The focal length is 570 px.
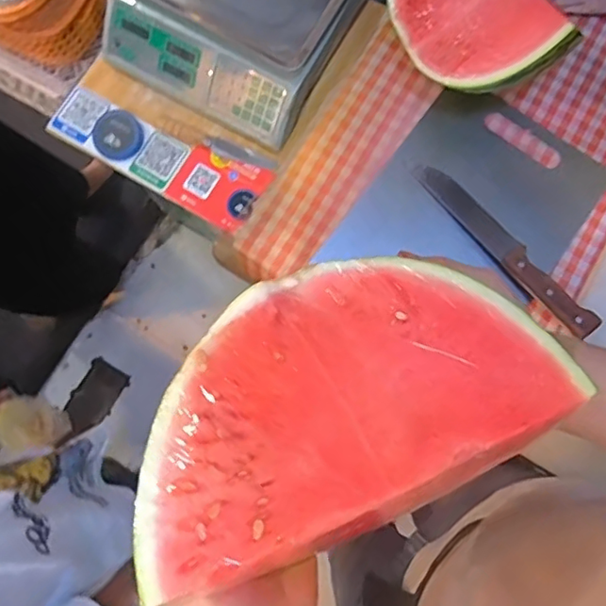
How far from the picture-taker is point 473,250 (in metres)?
0.66

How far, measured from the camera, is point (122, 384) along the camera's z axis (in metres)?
1.47

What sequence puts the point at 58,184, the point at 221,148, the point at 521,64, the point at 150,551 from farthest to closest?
1. the point at 58,184
2. the point at 221,148
3. the point at 521,64
4. the point at 150,551

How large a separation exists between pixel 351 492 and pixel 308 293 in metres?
0.11

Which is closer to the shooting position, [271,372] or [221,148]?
[271,372]

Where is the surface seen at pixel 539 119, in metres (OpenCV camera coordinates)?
(0.298, -0.232, 0.694)

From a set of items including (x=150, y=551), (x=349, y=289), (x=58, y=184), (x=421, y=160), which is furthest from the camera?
(x=58, y=184)

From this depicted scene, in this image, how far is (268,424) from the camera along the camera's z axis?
299 mm

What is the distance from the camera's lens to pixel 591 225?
2.170ft

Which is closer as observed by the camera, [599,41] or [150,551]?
[150,551]

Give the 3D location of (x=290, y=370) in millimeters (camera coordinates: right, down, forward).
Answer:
(-7, 37, 313)

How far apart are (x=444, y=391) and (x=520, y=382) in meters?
0.04

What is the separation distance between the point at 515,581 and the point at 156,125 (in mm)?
768

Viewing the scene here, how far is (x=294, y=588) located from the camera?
34.1cm

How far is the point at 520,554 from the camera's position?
0.41 meters

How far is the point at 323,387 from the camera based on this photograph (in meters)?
0.31

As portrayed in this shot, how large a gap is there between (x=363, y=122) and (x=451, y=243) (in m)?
0.19

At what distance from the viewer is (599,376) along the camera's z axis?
374 millimetres

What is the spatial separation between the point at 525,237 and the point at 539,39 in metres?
0.21

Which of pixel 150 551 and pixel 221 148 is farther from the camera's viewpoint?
pixel 221 148

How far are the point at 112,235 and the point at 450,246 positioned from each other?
1063 millimetres

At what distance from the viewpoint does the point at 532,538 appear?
42.6 centimetres

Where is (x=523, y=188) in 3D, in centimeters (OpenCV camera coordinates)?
(26.4, -13.6, 66.3)
